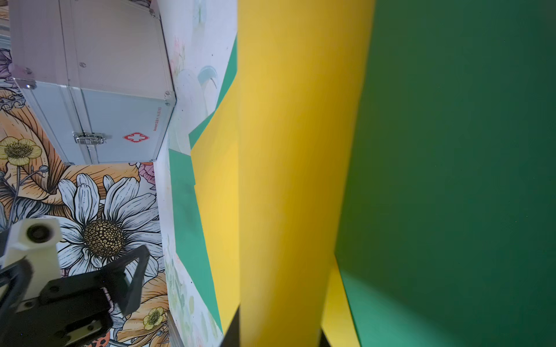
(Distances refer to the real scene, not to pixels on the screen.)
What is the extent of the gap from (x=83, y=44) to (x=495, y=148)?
1.317 feet

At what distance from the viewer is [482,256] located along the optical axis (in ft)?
0.22

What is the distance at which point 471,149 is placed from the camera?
6.5 cm

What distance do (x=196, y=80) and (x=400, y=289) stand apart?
27.3 cm

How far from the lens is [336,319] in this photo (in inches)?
4.59

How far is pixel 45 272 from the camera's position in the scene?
0.707 feet

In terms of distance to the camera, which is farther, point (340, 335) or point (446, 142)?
point (340, 335)

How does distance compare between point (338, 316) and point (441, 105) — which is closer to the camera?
point (441, 105)

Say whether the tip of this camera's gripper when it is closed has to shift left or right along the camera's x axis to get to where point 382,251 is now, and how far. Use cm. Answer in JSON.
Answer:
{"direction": "right", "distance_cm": 5.2}

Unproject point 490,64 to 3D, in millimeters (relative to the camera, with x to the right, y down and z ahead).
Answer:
(67, -34, 60)

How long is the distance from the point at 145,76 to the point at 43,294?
0.893 feet

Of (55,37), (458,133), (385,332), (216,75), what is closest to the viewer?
(458,133)

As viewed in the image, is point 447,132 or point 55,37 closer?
point 447,132

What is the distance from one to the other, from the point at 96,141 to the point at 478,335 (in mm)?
475

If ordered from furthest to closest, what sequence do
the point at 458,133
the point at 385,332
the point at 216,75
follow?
the point at 216,75 → the point at 385,332 → the point at 458,133

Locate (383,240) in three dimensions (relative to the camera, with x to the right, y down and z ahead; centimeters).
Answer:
(5.2, 2.6, 9.1)

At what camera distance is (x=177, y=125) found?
32.5 centimetres

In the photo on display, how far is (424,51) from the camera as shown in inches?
2.81

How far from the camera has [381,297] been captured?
0.10 meters

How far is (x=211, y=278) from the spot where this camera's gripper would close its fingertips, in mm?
204

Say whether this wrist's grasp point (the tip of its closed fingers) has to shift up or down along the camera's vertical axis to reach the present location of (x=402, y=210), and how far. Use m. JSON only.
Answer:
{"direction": "up", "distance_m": 0.039}

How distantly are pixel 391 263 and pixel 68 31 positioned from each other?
1.349ft

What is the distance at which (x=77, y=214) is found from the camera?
0.49m

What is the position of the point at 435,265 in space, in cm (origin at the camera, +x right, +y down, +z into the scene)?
(6.4, 3.1, 7.7)

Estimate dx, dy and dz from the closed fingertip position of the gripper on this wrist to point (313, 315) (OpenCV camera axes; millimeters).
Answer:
(11, -15, -39)

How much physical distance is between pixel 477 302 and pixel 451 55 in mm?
81

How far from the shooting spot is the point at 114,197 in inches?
21.32
